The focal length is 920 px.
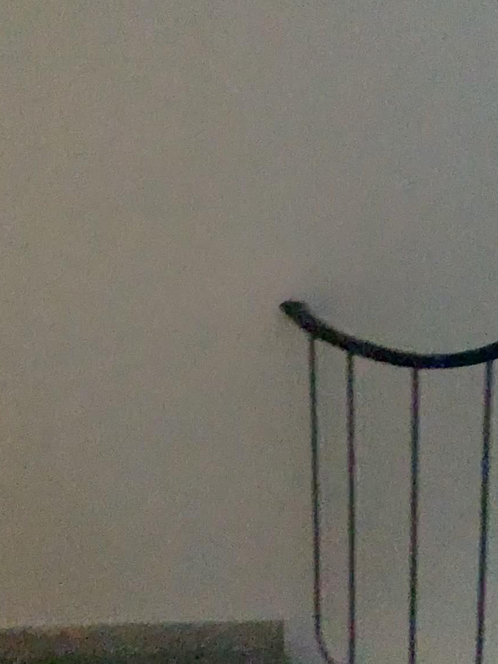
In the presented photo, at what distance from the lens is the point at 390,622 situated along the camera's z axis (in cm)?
237

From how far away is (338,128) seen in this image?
6.46 feet

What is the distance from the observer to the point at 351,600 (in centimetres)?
231

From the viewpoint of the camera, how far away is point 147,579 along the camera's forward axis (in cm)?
233

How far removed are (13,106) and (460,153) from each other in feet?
3.17

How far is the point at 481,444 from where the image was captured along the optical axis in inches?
86.6

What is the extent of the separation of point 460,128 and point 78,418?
3.60ft

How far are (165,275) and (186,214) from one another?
15 cm

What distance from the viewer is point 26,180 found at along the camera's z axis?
2.02 m

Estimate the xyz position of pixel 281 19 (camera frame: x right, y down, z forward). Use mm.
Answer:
(69, -650, 1898)

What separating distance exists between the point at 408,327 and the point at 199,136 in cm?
64

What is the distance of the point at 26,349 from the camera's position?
2143 millimetres

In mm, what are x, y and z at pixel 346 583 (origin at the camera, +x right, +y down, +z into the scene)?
(243, 621, 2301)

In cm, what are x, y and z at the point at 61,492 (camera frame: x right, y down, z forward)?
(-46, 39, 226)

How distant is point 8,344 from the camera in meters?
2.14

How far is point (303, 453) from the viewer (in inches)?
87.2

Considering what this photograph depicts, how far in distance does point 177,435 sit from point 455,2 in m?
1.15

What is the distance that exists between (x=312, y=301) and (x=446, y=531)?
689 millimetres
